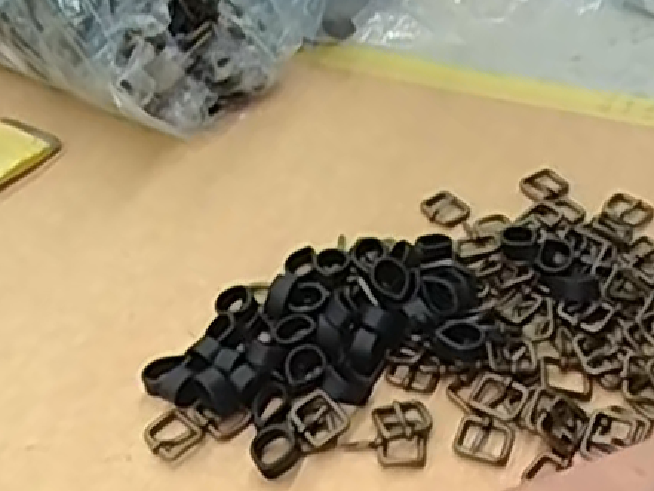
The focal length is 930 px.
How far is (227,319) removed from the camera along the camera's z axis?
410 millimetres

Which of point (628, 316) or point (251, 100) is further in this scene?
point (251, 100)

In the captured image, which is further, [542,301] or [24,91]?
[24,91]

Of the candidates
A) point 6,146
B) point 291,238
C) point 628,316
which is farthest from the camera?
point 6,146

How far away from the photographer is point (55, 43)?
51.3 cm

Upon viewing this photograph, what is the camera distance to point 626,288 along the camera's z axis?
42.0cm

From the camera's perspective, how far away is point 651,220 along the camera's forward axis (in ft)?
1.51

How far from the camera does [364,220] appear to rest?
47.7 cm

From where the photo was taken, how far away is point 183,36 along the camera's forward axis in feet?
1.76

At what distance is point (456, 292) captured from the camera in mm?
410

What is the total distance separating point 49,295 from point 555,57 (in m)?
0.33

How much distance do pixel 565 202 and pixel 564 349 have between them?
100mm

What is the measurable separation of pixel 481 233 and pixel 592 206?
0.06 metres

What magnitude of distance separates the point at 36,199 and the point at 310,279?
170mm

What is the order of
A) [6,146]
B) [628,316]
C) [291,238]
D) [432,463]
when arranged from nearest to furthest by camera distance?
[432,463] < [628,316] < [291,238] < [6,146]

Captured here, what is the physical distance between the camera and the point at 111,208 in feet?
1.63

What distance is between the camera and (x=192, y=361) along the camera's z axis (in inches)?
15.72

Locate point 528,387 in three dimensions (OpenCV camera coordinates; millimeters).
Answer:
(84, 59, 384)

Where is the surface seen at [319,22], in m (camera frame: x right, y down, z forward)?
(-0.005, -0.139, 0.580)

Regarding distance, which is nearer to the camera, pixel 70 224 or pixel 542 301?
pixel 542 301

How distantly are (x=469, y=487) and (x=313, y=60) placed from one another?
0.32 m

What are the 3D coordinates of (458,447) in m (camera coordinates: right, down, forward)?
(0.053, 0.081, 0.372)

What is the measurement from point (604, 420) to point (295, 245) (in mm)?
170
